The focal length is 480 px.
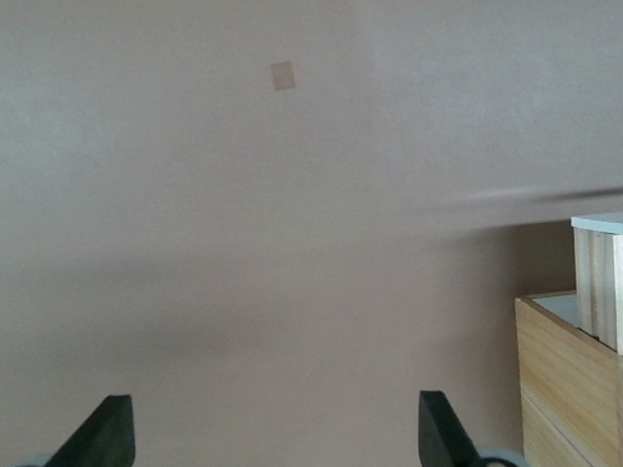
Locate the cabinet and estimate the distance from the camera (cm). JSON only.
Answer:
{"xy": [578, 412], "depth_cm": 45.3}

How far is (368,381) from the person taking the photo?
23.31 inches

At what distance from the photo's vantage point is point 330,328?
0.581 m

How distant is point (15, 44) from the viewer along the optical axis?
528mm

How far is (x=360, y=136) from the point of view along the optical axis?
1.784 feet

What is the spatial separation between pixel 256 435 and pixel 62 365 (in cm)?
25.1

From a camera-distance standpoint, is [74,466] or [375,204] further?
[375,204]

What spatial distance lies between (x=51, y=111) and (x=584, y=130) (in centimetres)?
60.6

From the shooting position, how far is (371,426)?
601 millimetres

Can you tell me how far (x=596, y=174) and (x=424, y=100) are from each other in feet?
0.715

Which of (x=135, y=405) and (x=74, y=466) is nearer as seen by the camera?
(x=74, y=466)

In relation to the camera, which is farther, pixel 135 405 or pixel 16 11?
pixel 135 405

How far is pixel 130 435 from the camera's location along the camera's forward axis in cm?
15.0

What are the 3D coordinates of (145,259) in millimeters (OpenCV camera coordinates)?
(-195, 31, 567)

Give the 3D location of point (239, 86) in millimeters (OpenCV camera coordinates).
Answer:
(-80, -165, 535)

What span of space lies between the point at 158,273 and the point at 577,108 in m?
0.517

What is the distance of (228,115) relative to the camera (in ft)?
1.772

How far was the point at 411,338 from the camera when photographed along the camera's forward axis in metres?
0.583
